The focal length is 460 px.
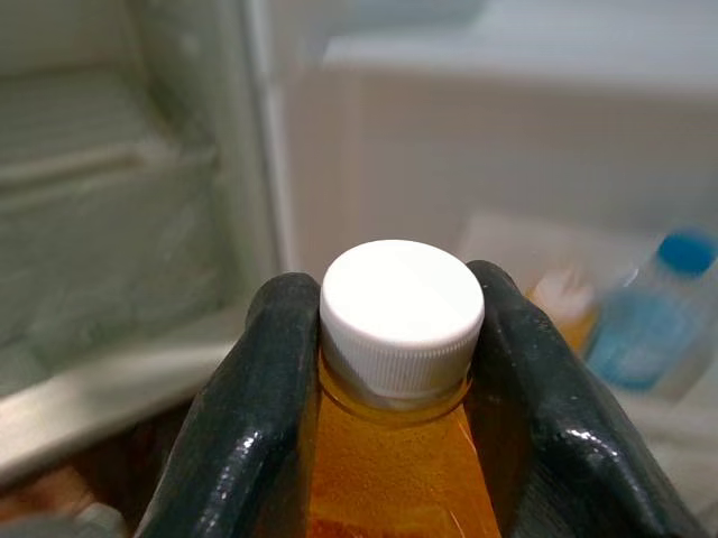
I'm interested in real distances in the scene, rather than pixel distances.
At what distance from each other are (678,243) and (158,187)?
16.63 inches

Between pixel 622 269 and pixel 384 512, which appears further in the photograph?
pixel 622 269

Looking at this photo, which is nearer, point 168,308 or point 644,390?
point 644,390

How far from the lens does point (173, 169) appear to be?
43.7 centimetres

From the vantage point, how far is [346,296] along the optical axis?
3.01 inches

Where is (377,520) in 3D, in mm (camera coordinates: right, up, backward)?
(4, -55, -97)

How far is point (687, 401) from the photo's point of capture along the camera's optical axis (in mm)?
307

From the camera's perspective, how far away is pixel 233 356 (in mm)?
68

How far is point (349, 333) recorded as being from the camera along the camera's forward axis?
0.071 metres

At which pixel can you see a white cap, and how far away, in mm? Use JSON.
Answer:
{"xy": [402, 305], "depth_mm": 75}

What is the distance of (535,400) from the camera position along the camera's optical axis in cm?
6.2

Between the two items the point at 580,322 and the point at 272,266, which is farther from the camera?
the point at 272,266

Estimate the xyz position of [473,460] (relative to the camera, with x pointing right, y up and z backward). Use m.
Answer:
(0.021, -0.036, -0.083)

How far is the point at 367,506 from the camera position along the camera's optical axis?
0.310 feet

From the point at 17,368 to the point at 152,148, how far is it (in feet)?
0.879

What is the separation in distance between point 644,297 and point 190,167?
0.398 m

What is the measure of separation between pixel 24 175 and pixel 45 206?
0.097 ft

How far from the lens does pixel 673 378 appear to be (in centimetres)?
30.0
